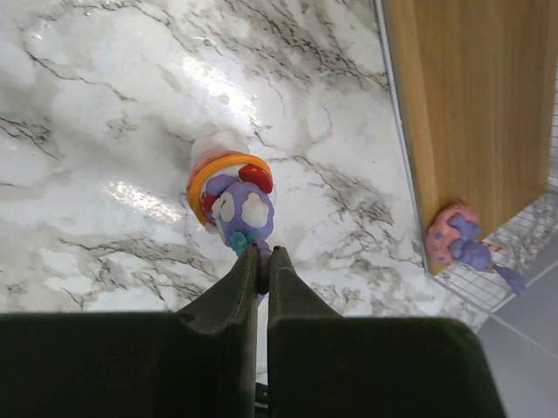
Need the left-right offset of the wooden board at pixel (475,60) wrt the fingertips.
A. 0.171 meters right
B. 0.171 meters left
A

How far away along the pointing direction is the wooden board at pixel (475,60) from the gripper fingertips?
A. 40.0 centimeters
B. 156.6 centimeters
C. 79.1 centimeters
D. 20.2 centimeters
D

